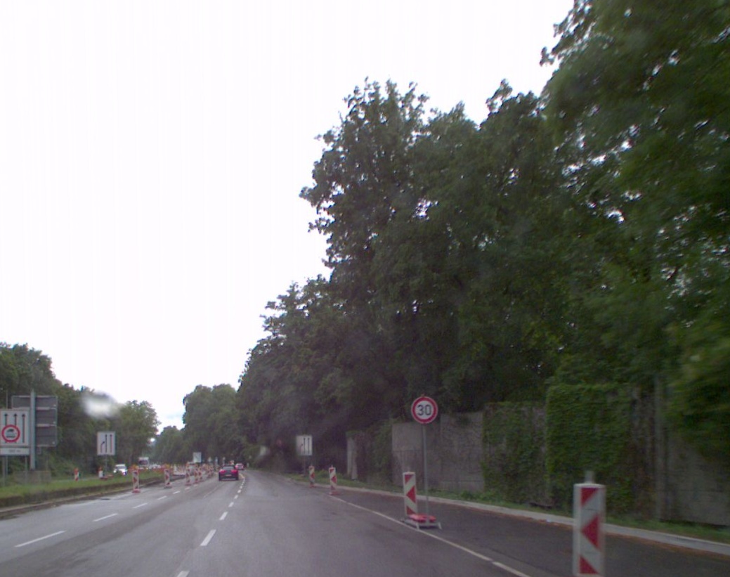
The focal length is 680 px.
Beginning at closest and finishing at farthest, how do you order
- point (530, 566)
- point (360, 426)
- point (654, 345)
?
1. point (530, 566)
2. point (654, 345)
3. point (360, 426)

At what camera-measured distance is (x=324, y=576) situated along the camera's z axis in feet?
27.7

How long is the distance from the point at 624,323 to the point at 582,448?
4.78m

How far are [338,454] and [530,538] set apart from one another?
56.1 metres

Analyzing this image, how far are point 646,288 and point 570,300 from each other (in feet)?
21.0

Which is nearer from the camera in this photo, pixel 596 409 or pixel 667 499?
pixel 667 499

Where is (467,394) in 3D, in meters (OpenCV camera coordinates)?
(5.05, 5.37, 35.01)

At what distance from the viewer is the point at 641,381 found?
20329 mm

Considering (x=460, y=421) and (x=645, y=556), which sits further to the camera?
(x=460, y=421)

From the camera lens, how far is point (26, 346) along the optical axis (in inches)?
3009

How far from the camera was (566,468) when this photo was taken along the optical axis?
70.3 ft

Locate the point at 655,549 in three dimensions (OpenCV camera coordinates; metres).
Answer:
(4.81, 4.28, 11.33)

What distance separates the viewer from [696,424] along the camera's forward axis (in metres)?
11.3

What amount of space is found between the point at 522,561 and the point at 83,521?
499 inches

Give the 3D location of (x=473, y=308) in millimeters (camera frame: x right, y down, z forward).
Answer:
(4409, 1026, 30165)

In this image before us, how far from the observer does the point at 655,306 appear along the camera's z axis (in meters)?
16.6

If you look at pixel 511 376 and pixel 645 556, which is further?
pixel 511 376

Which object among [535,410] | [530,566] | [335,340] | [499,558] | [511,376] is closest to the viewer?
[530,566]

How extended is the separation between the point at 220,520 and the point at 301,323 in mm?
45082

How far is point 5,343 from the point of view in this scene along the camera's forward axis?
7047 centimetres

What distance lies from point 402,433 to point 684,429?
25960 millimetres

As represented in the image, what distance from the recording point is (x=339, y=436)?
66.6 meters

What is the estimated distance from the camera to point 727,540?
11143mm
